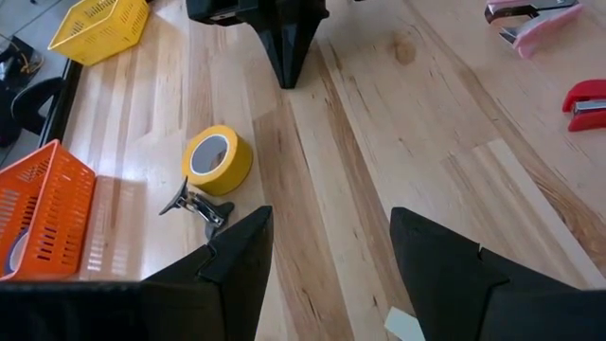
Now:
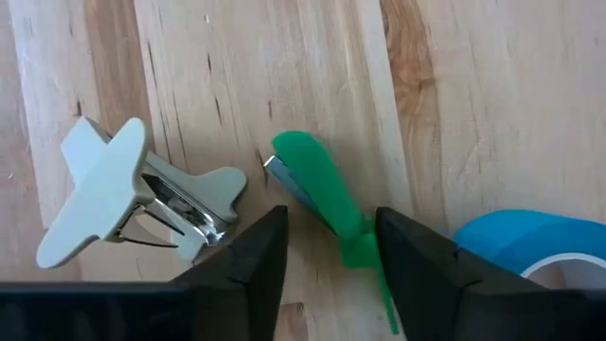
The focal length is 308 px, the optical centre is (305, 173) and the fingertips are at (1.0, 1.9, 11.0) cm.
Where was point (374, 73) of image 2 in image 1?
[568, 251]
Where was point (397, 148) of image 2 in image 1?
out of view
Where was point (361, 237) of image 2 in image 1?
out of view
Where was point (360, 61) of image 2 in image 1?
[553, 243]
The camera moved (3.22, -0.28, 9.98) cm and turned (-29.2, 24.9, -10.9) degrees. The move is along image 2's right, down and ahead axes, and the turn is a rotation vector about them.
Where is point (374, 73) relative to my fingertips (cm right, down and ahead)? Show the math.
Same point in image 1: (568, 251)
Lens distortion: too large to triangulate
Depth by eye ~ 10.6 cm
Right of the camera = (x - centre x) * depth / focal length = (374 - 305) * 10.6 / 308 = 2.4 cm
Down from the camera = (y - centre y) * depth / focal length = (73 - 173) * 10.6 / 308 = -3.4 cm
From the fingertips = (right, down, depth) - fingertips = (2.4, -3.4, 10.6) - (1.0, 1.9, 11.0) = (1.4, -5.3, -0.4) cm
Between the fingers? no
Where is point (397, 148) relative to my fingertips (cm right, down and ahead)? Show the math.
Same point in image 1: out of view, so can't triangulate
Depth by eye ~ 10.7 cm
Right of the camera = (x - centre x) * depth / focal length = (397 - 305) * 10.7 / 308 = 3.2 cm
Down from the camera = (y - centre y) * depth / focal length = (148 - 173) * 10.7 / 308 = -0.9 cm
From the fingertips = (right, down, depth) - fingertips = (3.2, -0.9, 10.7) - (1.0, 1.9, 11.0) = (2.2, -2.8, -0.3) cm
Between the fingers? no
